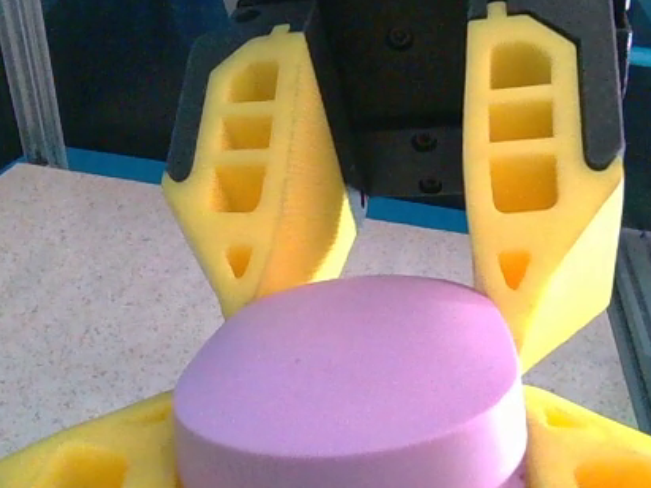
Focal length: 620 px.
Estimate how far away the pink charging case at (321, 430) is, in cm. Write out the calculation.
True span ≈ 3.7 cm
Edge pixels: (176, 430), (525, 430)
Span in pixels = 525 - 176 = 349 px
Depth = focal length · true span / span in pixels = 620 · 3.7 / 349 = 6.6 cm
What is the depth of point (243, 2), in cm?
15.1
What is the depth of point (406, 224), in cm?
71.6
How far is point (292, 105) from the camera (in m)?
0.118
